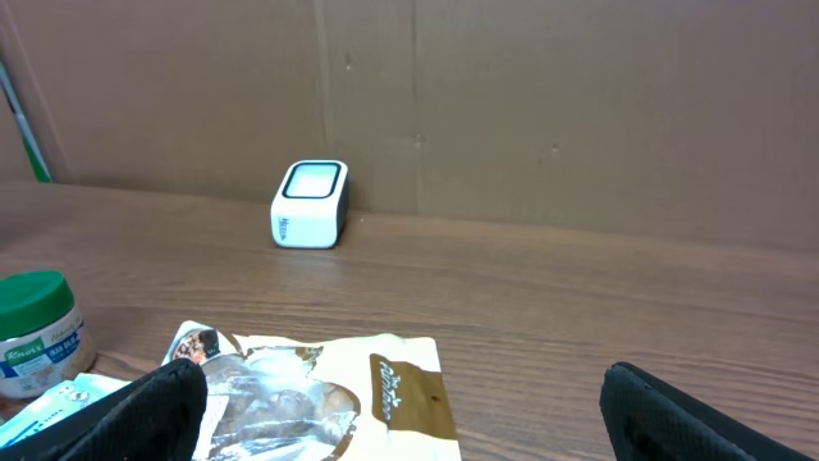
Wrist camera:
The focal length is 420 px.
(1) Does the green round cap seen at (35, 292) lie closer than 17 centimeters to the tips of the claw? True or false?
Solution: false
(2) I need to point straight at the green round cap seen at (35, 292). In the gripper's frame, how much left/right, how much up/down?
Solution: 29.1 centimeters to the left, then 10.7 centimeters down
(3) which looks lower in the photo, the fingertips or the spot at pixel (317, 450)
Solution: the spot at pixel (317, 450)
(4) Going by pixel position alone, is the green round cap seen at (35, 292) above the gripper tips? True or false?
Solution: true
